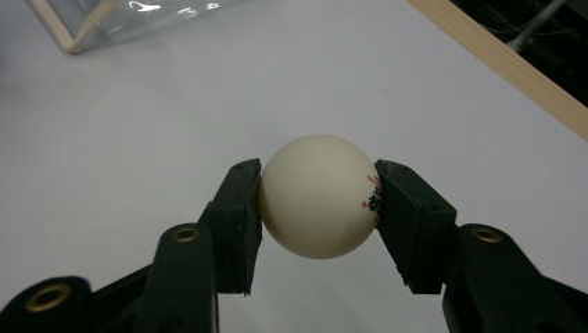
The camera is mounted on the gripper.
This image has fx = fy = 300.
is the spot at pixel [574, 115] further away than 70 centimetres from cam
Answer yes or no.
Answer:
no
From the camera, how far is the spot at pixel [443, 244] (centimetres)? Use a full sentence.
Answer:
Relative to the camera, the spot at pixel [443, 244] sits at a depth of 7.3 centimetres.
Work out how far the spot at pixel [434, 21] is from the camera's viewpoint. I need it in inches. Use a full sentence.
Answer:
The distance from the camera to the spot at pixel [434, 21] is 15.4 inches.
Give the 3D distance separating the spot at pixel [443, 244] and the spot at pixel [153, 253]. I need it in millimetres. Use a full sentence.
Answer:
The vector from the spot at pixel [443, 244] to the spot at pixel [153, 253] has a length of 182 millimetres.
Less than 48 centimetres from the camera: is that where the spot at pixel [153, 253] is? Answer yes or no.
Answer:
yes
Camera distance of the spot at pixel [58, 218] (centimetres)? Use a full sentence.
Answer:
The spot at pixel [58, 218] appears at a camera distance of 19.7 centimetres.
